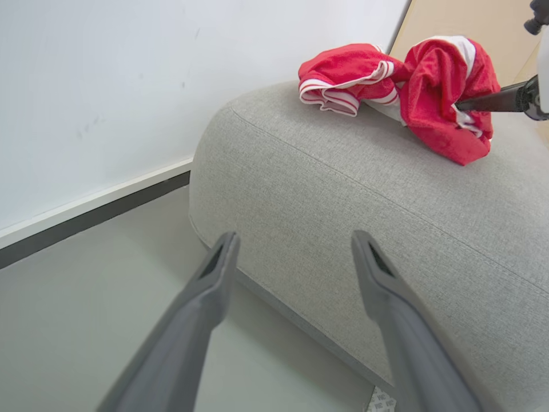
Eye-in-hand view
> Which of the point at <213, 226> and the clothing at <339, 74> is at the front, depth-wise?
clothing at <339, 74>
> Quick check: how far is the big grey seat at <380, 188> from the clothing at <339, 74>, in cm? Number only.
14.4
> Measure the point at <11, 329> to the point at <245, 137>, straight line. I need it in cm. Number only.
43.7
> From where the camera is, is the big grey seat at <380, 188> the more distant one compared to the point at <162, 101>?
no
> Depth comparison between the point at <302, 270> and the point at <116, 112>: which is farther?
point at <116, 112>
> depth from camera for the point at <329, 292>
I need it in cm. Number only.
34.0
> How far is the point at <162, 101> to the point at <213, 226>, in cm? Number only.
29.8
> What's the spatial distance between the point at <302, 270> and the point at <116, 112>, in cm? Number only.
42.3
